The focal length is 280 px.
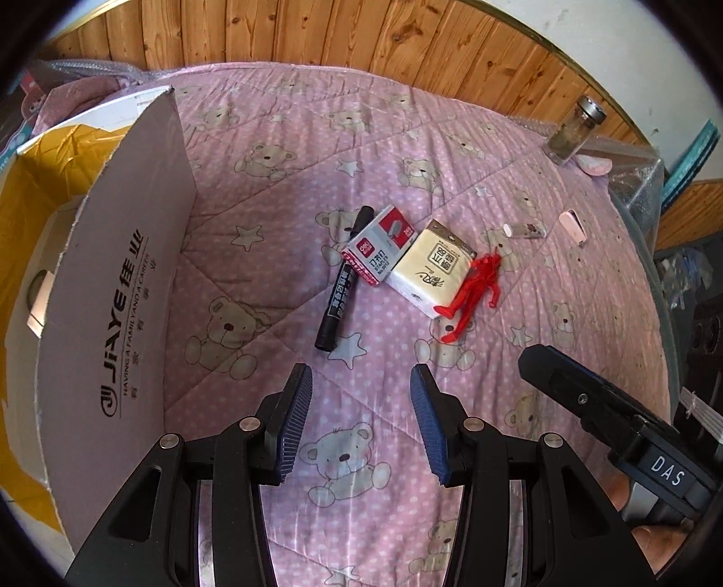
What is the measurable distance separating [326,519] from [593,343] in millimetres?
366

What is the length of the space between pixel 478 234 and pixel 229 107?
0.359 metres

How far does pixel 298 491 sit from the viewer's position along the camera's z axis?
15.6 cm

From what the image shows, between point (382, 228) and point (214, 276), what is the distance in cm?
14.1

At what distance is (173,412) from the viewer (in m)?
0.156

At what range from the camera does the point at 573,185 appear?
1.393 feet

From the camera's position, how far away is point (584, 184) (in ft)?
1.486

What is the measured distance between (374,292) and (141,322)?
17.4 centimetres

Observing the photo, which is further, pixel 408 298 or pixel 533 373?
pixel 408 298

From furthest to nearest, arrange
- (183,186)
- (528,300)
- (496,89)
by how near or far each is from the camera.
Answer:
1. (496,89)
2. (528,300)
3. (183,186)

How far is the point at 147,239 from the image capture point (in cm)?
13.8

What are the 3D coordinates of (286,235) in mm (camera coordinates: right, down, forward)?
(-61, -54, 227)

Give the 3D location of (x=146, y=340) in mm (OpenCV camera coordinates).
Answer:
(-136, 27, 139)

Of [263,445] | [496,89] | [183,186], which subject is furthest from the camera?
[496,89]

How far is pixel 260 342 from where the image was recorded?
7.50 inches

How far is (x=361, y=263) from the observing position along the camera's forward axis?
0.676ft

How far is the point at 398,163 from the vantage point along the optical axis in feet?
0.968

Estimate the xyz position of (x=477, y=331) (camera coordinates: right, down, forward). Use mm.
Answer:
(106, 29, 234)

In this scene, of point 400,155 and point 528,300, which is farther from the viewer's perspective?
point 400,155

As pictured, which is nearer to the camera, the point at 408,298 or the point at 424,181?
the point at 408,298

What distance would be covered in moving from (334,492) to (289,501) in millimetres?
33

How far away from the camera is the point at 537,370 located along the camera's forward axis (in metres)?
0.107

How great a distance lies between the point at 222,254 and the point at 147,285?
76mm
